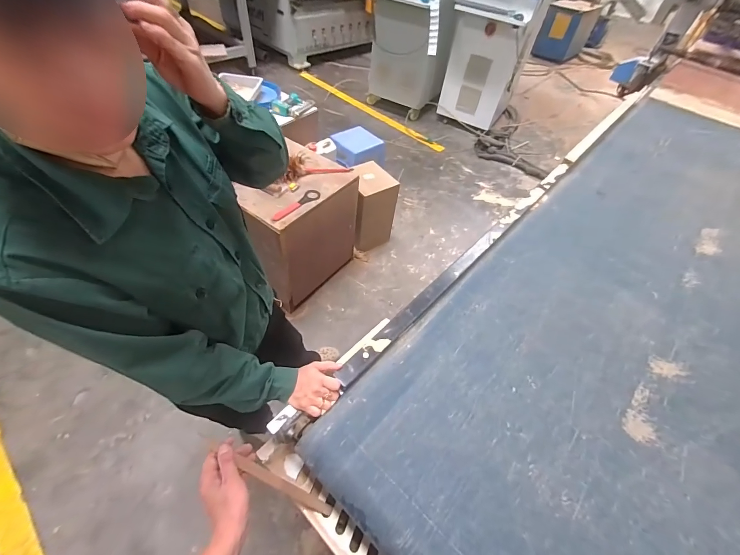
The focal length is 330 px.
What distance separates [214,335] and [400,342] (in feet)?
1.278

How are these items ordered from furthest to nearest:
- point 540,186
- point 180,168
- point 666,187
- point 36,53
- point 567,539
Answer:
point 666,187 > point 540,186 > point 567,539 > point 180,168 > point 36,53

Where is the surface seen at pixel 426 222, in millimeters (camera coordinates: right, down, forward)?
(395, -379, 2259)

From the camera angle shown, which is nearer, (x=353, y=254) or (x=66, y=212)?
(x=66, y=212)

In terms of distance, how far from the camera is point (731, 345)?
837mm

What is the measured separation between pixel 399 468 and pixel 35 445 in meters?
1.500

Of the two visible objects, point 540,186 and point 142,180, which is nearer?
point 142,180

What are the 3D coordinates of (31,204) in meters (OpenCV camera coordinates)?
(-0.361, -0.078, 0.347)

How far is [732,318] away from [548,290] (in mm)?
520

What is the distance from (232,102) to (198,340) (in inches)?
14.23

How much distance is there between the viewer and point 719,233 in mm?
1122

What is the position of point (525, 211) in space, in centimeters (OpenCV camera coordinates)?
(50.9, -21.7, 106.9)

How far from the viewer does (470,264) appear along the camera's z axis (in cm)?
88.8

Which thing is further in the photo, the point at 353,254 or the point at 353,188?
the point at 353,254

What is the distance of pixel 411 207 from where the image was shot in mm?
2328

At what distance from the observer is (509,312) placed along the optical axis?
2.734ft

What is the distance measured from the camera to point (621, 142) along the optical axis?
154.8cm

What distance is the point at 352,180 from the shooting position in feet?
5.079

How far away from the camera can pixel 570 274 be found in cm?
92.5

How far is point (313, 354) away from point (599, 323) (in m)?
1.070

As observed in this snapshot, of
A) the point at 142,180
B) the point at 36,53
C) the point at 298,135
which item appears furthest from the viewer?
the point at 298,135

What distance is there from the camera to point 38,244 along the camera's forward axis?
35.1 cm

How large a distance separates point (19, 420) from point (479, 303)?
1803 millimetres
